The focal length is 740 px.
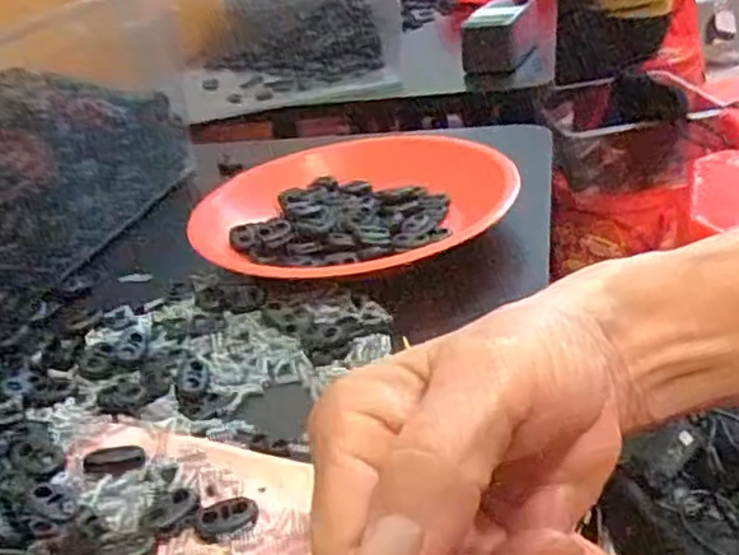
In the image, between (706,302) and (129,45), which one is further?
(129,45)

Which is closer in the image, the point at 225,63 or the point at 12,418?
the point at 12,418

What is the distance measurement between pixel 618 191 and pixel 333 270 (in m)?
1.11

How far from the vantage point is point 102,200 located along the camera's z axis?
0.49 m

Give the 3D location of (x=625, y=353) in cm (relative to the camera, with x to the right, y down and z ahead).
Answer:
(7.8, 2.3, 22.1)

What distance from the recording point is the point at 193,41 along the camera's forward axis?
96.1cm

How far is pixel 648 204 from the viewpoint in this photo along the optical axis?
1361 mm

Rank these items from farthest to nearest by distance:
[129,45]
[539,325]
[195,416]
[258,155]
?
[129,45], [258,155], [195,416], [539,325]

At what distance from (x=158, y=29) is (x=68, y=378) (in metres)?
0.69

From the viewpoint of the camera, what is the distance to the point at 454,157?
49.0 centimetres

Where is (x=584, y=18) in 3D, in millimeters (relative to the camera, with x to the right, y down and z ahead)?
(486, -586, 1639)

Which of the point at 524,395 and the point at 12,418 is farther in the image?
the point at 12,418

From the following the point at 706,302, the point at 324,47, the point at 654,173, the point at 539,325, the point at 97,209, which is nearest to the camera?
the point at 539,325

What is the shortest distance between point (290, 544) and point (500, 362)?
12.0 cm

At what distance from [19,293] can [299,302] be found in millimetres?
160

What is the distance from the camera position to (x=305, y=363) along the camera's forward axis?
34.1 cm

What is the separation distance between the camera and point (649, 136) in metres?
1.31

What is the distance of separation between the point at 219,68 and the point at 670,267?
76.5 cm

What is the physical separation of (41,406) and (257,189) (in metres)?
0.21

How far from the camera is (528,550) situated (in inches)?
6.45

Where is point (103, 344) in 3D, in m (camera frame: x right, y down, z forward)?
(-0.128, 0.032, 0.364)

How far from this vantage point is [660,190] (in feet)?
4.39

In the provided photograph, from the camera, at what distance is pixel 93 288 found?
0.44 metres
